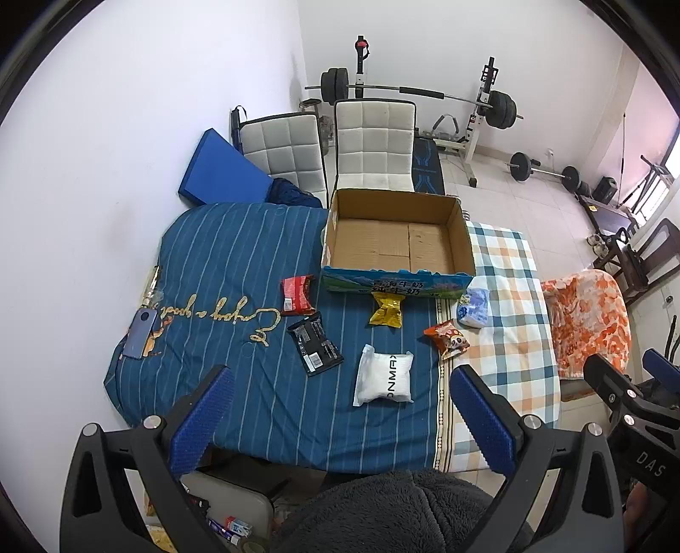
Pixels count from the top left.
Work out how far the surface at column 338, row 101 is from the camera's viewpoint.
1.000 meters
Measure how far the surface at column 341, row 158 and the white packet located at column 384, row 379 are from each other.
1.145 meters
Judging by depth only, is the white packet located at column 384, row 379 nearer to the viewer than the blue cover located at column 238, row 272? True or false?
true
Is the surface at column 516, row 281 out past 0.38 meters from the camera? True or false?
true
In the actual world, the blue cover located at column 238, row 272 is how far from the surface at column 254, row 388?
0.307 meters
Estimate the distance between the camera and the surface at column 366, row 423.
0.483 meters
